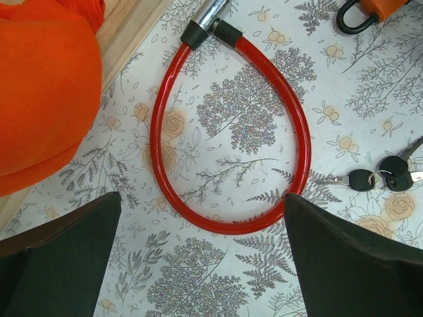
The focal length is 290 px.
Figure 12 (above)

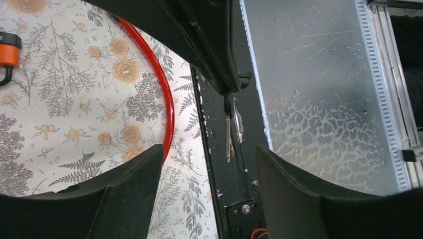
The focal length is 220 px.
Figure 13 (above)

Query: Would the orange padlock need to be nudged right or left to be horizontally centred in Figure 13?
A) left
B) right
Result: B) right
